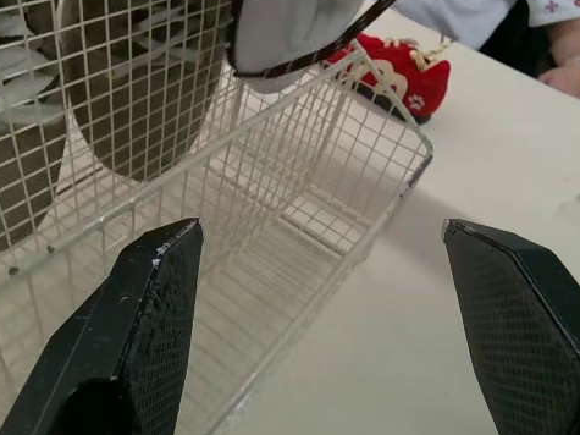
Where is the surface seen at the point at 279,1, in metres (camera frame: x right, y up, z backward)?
(-0.005, 0.092, -0.201)

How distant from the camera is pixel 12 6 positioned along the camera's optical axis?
0.162 meters

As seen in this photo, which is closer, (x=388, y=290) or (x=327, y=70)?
(x=327, y=70)

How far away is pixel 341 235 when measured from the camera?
0.374 meters

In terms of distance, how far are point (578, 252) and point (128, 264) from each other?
46.6cm

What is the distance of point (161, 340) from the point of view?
0.237ft

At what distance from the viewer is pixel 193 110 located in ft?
0.967

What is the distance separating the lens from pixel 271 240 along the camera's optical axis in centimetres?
35.4

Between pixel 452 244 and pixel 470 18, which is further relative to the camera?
pixel 470 18

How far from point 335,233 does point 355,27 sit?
17.6 centimetres

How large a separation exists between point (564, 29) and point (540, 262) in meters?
1.050

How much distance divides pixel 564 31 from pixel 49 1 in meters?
1.015

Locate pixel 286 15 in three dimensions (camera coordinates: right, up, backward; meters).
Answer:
(-0.002, 0.088, -0.204)

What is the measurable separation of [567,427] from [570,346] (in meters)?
0.010

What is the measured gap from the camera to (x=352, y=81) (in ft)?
0.934

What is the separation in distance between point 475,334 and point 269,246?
0.266 meters

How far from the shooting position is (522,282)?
0.236 ft

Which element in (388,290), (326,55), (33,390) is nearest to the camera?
(33,390)

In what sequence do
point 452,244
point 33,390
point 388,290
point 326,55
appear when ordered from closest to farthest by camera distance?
point 33,390
point 452,244
point 326,55
point 388,290

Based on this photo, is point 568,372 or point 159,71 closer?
point 568,372

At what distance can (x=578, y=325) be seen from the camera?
64mm

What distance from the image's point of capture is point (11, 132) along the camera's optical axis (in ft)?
0.663

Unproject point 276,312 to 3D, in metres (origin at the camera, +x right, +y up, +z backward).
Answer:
(-0.009, -0.060, -0.313)
